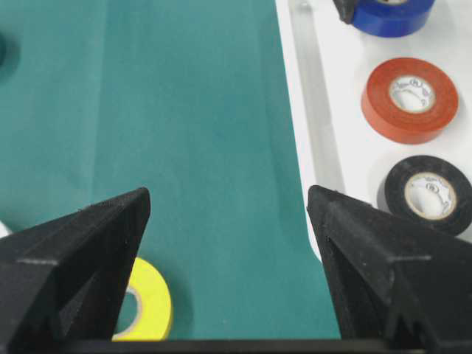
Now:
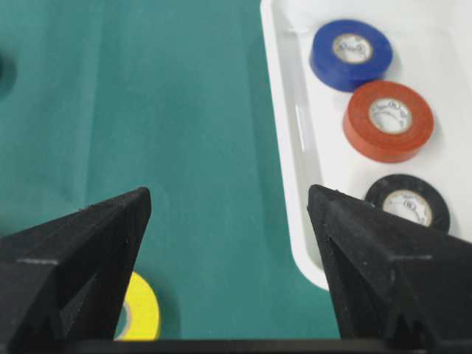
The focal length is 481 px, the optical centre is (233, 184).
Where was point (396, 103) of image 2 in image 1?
[418, 81]
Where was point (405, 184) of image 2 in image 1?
[429, 166]
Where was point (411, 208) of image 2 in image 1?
[434, 191]
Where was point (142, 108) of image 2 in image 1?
[151, 89]
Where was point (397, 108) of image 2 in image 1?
[419, 85]
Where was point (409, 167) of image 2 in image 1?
[433, 148]
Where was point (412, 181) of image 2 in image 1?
[436, 163]
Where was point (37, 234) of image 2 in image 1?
on the gripper
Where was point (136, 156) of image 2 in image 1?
[145, 140]
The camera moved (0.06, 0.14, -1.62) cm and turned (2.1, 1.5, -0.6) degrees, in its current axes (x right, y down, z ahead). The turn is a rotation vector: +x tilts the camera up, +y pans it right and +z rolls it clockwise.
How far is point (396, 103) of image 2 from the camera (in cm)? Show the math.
In image 1: (418, 81)
Lens distortion: small
Corrected for the turn = (418, 81) rotated by (-2.1, -1.5, 0.6) degrees = (403, 102)
Parallax in x = 403 - 396 = 7 px, too small to triangulate
Estimated depth ≈ 40.7 cm
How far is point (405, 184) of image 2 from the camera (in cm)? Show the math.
In image 1: (429, 166)
Lens distortion: small
Corrected for the turn = (429, 166) rotated by (-2.1, -1.5, 0.6) degrees = (414, 186)
Parallax in x = 414 - 405 = 9 px, too small to triangulate
Estimated depth ≈ 37.0 cm
